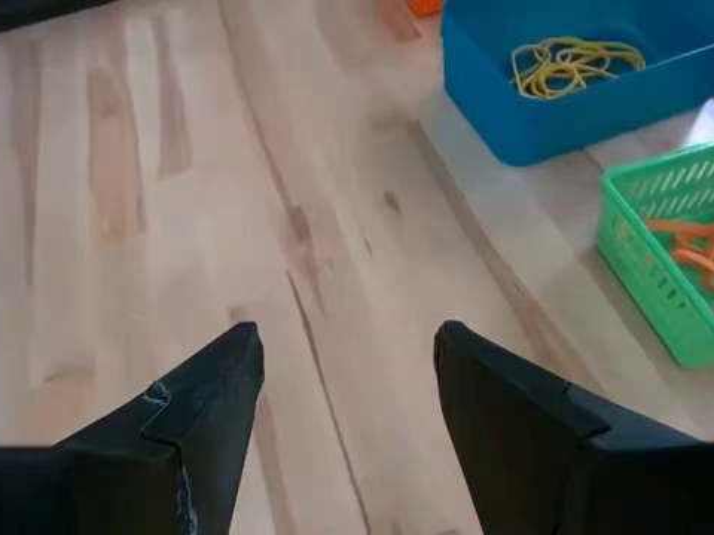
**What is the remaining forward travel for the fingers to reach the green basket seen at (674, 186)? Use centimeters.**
17.9 cm

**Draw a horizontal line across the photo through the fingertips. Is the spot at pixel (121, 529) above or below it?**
below

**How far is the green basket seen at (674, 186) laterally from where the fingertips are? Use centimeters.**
right 20.0 cm

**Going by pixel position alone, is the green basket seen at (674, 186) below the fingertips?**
no

